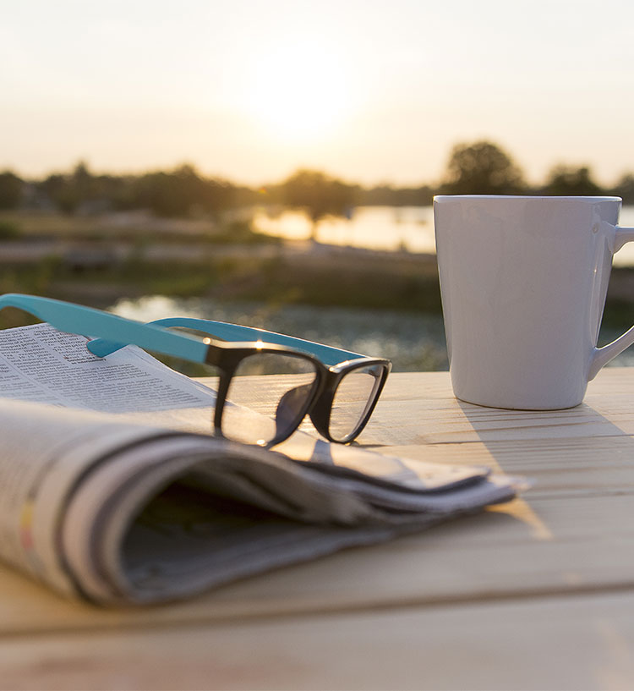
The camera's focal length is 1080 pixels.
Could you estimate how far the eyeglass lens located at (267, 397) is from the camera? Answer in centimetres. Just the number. 52.4
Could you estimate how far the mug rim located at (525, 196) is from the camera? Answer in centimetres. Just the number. 54.2
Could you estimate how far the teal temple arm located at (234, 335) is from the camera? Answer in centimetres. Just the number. 55.3
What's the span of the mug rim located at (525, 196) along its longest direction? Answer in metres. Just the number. 0.099
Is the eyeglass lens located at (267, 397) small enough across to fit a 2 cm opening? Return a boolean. False
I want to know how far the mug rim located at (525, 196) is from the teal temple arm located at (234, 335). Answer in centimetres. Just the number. 16.3
